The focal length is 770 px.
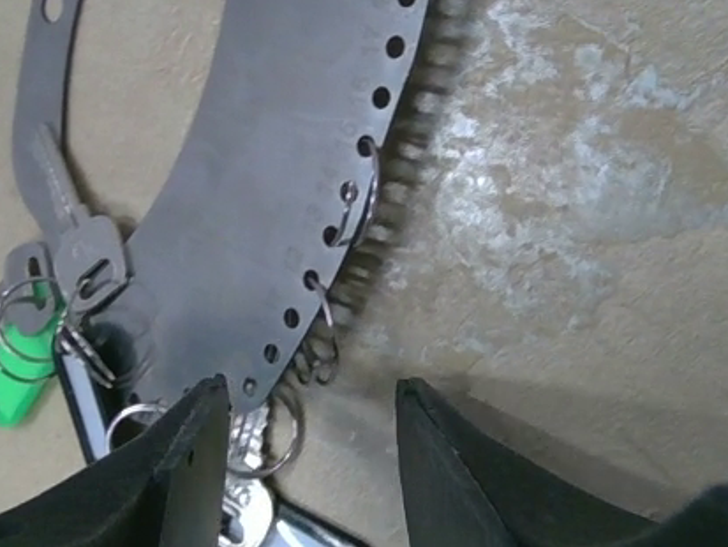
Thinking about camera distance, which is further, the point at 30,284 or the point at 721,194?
the point at 30,284

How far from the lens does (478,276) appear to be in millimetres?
150

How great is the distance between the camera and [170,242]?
7.00 inches

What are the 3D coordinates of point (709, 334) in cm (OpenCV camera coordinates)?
(5.8, 1.0, 13.3)

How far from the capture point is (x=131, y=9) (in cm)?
18.4

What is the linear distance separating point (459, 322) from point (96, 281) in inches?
3.73

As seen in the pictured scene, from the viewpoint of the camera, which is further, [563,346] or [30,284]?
[30,284]

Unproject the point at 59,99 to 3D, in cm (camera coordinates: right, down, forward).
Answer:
(-8.1, -4.6, 19.7)

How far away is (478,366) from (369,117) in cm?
5.3

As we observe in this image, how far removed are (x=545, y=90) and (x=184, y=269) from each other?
89 mm

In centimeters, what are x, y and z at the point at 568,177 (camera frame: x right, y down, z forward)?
(3.7, -1.8, 14.0)

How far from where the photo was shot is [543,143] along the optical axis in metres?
0.14

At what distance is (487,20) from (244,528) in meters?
0.12

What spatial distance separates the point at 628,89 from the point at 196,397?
91 millimetres

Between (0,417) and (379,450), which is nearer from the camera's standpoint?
(379,450)

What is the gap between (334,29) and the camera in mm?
149

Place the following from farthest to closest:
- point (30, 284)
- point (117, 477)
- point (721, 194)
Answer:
point (30, 284), point (721, 194), point (117, 477)

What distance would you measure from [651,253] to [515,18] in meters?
0.05

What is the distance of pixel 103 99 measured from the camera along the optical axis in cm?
19.1

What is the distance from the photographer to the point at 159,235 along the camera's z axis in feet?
0.59

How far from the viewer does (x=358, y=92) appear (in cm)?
14.7

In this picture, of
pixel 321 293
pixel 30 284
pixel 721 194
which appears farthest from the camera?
pixel 30 284

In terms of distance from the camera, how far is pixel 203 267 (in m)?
0.17
